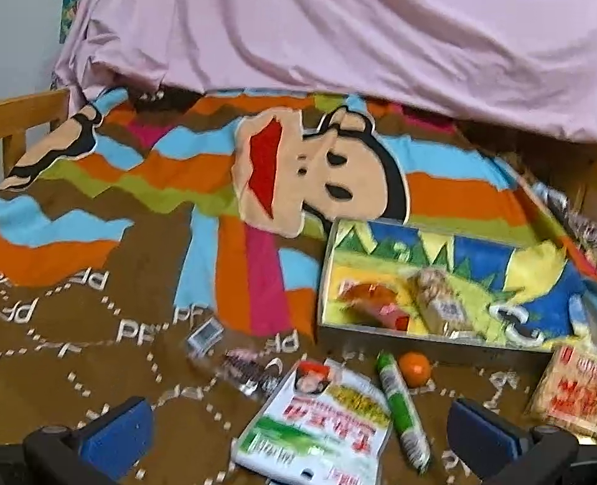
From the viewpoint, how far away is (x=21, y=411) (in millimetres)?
216

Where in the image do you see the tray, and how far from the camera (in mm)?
(422, 341), 435 mm

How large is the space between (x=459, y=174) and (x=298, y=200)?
1.031 feet

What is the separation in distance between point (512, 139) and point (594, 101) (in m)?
0.209

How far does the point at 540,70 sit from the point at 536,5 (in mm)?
146

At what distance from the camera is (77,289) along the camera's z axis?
0.355 m

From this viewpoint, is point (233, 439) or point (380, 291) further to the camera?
point (380, 291)

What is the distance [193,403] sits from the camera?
11.89 inches

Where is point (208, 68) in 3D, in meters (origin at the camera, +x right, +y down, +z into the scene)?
(-0.185, -0.364, 0.905)

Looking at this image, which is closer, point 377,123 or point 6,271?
point 6,271

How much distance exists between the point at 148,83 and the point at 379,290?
25.50 inches

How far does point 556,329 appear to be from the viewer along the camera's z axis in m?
0.511

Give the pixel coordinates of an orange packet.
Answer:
(372, 297)

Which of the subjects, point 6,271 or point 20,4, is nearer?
point 6,271

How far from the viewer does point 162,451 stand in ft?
0.822

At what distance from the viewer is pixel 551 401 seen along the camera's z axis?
357mm

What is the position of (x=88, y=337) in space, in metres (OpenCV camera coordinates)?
(-0.157, 0.068, 0.315)

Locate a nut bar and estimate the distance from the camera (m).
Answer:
(444, 301), 0.496 m

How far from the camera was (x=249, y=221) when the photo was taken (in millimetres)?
590

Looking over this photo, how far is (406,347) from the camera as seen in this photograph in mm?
439
